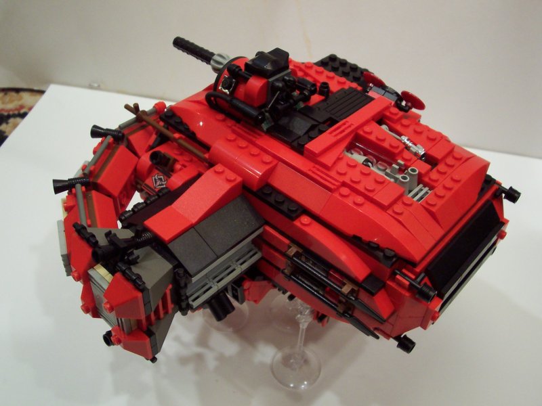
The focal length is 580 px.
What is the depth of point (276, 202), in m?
0.273
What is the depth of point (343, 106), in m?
0.308
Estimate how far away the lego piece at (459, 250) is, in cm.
28.1
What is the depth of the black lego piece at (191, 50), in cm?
34.4
